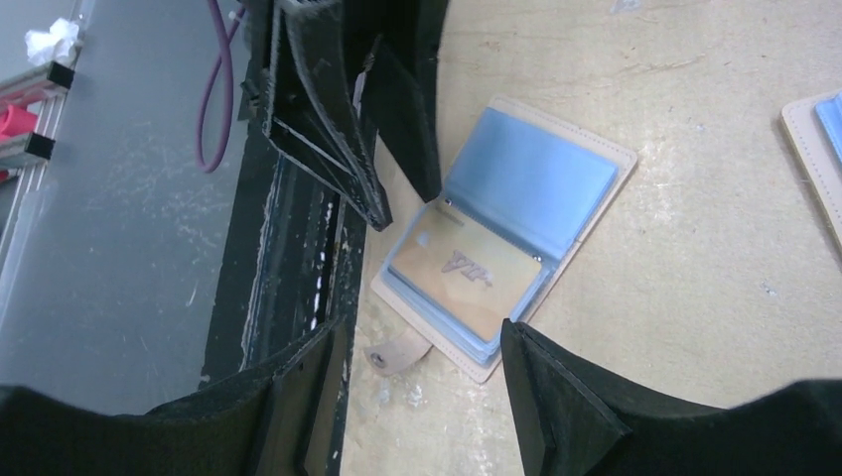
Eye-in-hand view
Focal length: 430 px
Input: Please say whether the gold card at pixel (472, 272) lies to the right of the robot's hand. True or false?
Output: true
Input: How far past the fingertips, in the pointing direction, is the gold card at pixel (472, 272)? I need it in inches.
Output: 4.1in ahead.
